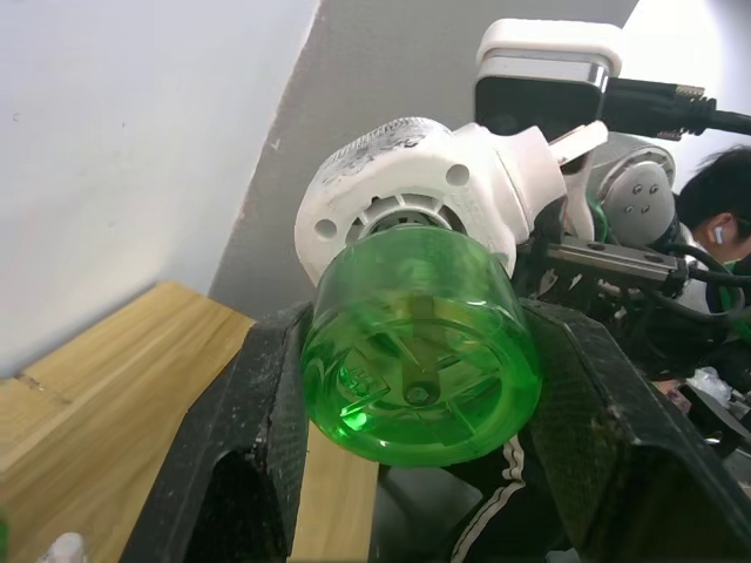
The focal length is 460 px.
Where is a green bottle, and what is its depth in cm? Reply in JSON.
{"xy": [420, 375], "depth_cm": 8.4}
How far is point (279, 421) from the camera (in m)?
0.066
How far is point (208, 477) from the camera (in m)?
0.056
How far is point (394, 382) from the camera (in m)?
0.085
